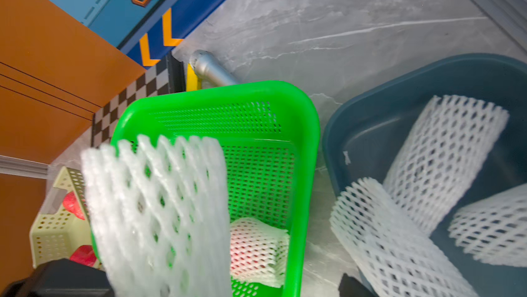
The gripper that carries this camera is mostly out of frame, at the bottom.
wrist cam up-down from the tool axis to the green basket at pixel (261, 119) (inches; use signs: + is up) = 0.5
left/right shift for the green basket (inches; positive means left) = -1.2
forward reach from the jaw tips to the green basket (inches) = 9.3
